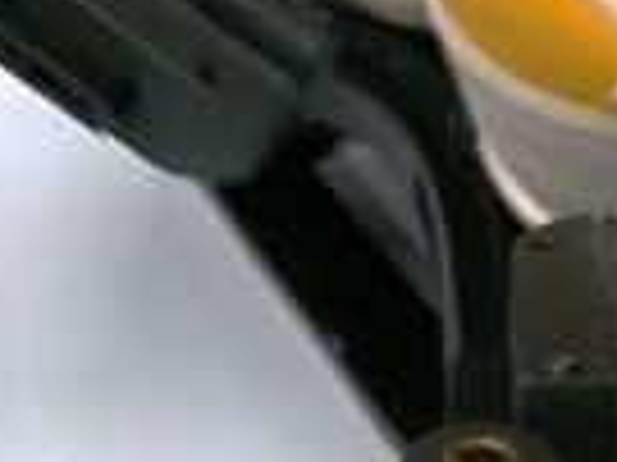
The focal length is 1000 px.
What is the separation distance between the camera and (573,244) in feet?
0.327

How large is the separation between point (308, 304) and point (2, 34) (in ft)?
0.490

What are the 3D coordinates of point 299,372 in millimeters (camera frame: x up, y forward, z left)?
(-38, 273, 1)

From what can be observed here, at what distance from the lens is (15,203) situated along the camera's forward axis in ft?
1.070

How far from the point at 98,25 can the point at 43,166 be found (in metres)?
0.211

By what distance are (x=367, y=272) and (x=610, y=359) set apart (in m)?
0.196

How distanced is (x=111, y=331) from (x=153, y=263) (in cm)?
2.5

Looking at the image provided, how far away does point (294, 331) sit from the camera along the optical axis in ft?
0.921

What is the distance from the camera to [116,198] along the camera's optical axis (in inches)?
12.64

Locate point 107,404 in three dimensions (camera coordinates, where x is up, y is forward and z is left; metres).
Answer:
(-0.046, 0.275, 0.051)

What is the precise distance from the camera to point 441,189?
166 mm

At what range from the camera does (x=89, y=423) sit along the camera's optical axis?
0.895 feet

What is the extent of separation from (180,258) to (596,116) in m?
0.199

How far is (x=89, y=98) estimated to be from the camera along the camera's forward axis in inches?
5.41

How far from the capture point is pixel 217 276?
11.69 inches

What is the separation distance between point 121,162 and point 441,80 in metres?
0.177

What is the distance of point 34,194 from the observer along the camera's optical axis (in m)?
0.328

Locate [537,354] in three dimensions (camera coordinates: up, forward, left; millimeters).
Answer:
(-10, 79, -19)
